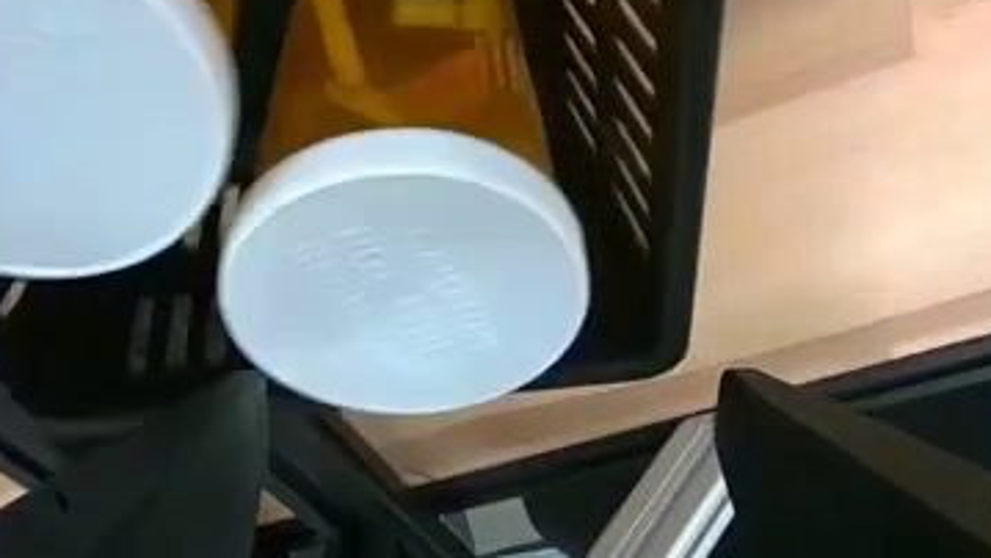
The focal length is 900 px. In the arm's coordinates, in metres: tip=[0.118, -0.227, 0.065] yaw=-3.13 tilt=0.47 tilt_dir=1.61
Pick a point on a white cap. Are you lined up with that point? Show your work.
White cap: pixel (404, 247)
Spot straight below the gripper: (495, 362)
Error right in the image ≈ -0.011 m
Error up in the image ≈ 0.017 m
Image right, in the arm's axes = (cos(yaw), sin(yaw)) = (cos(-3.13), sin(-3.13)) = (-1.000, -0.012)
Image up, in the arm's axes = (-sin(yaw), cos(yaw)) = (0.012, -1.000)
Move = error right × image right + error up × image up = -0.011 × (-1.000, -0.012) + 0.017 × (0.012, -1.000) = (0.011, -0.017) m
Target = tip + move = (0.118, -0.227) + (0.011, -0.017) = (0.129, -0.244) m
Distance to move = √(0.011² + (-0.017)²) = 0.02025 m
Lined up (within 0.02 m)? 0.02025 ≥ 0.02, so no
